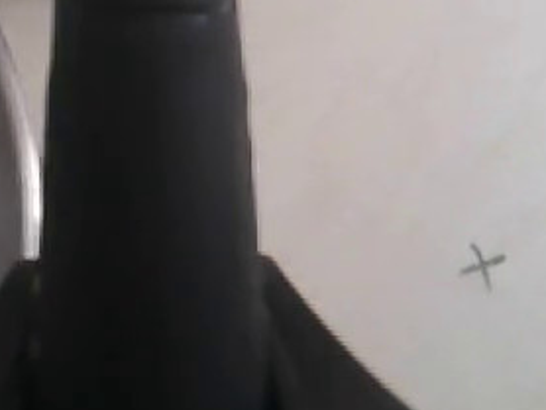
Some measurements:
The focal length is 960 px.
Q1. From the camera, how far is the spot at pixel x=435, y=8 in inches?
A1. 8.8 in

Q2. Distance from camera: which is greater, the spot at pixel x=327, y=369 or the spot at pixel x=364, y=232?
A2. the spot at pixel x=364, y=232

Q3. What distance separates the spot at pixel x=499, y=391 from the spot at pixel x=364, y=232 in inches?
A3. 1.4 in

Q4. Depth reading at the spot at pixel x=346, y=395 in inches?
A4. 3.3 in

Q5. Give me the range from the camera to the spot at pixel x=436, y=359. I need it in inches.
A5. 7.6 in

